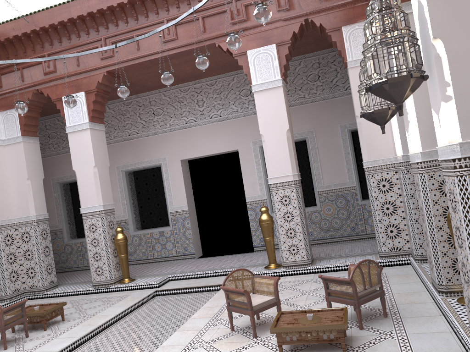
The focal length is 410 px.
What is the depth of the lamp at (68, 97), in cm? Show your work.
Opposite edges: (64, 60), (71, 108)
True size ≈ 32.3 cm
Apparent size = √((71 - 64)² + (108 - 60)²) = 49 px
Depth = focal length · true size / apparent size = 410 · 32.3 / 49 = 270.3 cm
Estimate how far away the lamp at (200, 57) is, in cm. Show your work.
Opposite edges: (194, 11), (195, 65)
True size ≈ 30.3 cm
Apparent size = √((195 - 194)² + (65 - 11)²) = 54 px
Depth = focal length · true size / apparent size = 410 · 30.3 / 54 = 230.1 cm
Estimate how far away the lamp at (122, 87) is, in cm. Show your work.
Opposite edges: (115, 44), (129, 92)
True size ≈ 32.6 cm
Apparent size = √((129 - 115)² + (92 - 44)²) = 50 px
Depth = focal length · true size / apparent size = 410 · 32.6 / 50 = 267.3 cm
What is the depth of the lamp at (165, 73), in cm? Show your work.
Opposite edges: (160, 32), (168, 87)
True size ≈ 34.1 cm
Apparent size = √((168 - 160)² + (87 - 32)²) = 56 px
Depth = focal length · true size / apparent size = 410 · 34.1 / 56 = 249.7 cm
